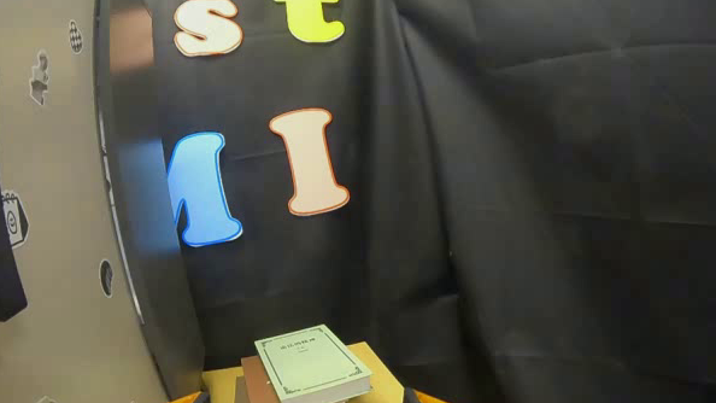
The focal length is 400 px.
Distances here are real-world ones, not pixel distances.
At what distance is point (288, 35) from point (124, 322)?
0.92 metres

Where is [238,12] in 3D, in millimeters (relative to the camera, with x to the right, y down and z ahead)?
(-313, -618, 939)

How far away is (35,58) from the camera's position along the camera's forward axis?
0.707 ft

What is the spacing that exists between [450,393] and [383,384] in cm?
32.0

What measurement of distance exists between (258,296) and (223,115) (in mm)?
526

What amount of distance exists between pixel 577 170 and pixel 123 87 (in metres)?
0.77

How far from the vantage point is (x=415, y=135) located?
0.97 metres

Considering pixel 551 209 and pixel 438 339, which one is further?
pixel 438 339

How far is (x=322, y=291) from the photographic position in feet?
3.19

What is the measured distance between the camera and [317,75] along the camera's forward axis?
990mm

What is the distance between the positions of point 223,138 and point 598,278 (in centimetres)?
91.0

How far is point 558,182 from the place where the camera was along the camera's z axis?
27.03 inches

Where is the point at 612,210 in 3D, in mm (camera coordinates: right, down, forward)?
(477, 4, 606)

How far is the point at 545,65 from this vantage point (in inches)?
26.14

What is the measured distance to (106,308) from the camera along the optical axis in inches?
12.42

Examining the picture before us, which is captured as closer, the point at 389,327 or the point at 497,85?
the point at 497,85

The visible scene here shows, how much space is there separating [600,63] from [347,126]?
2.130 ft

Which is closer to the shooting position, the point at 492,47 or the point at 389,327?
the point at 492,47

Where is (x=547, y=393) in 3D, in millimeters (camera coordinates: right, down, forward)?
(455, 474, 704)

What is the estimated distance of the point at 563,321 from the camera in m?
0.70

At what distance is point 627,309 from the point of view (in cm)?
59.1
